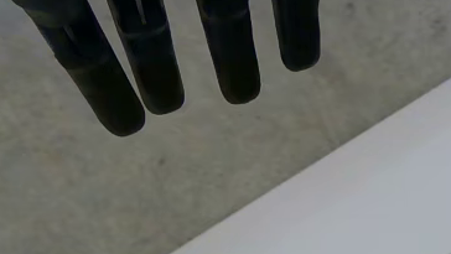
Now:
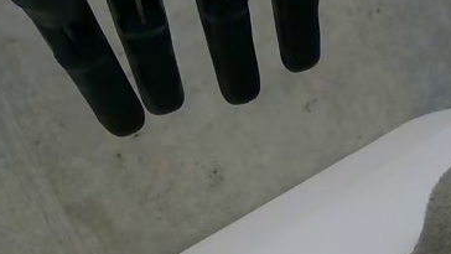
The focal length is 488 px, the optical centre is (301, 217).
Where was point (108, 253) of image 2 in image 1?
[342, 104]
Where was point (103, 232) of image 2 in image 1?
[338, 83]
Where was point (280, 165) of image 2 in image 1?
out of view
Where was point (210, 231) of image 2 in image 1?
[432, 84]
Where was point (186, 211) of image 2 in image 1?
[410, 63]
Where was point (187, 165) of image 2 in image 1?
[412, 14]
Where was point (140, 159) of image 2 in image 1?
[370, 8]
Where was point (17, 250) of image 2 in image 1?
[269, 99]
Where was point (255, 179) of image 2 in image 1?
out of view
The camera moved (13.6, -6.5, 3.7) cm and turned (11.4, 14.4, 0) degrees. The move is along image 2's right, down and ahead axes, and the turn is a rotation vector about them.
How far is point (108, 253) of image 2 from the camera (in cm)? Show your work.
Match in image 1: (342, 104)
Lens distortion: small
With the camera's turn undone = (342, 104) rotated by (-11.4, -14.4, 0) degrees = (219, 203)
Parallax in x = 219 - 108 = 111 px
Pixels from centre = 219 - 301 = -82 px
Depth = (focal length * move right - pixels from centre * move ahead) / parallax = (488 * 13.6 - (-82) * 3.7) / 111 = (6636.8 - (-303.4)) / 111 = 6940.2 / 111 = 62.5 cm
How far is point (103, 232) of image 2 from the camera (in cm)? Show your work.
Match in image 1: (338, 83)
Lens distortion: small
With the camera's turn undone = (338, 83) rotated by (-11.4, -14.4, 0) degrees = (215, 183)
Parallax in x = 215 - 103 = 112 px
Pixels from centre = 215 - 301 = -86 px
Depth = (focal length * move right - pixels from centre * move ahead) / parallax = (488 * 13.6 - (-86) * 3.7) / 112 = (6636.8 - (-318.2)) / 112 = 6955 / 112 = 62.1 cm
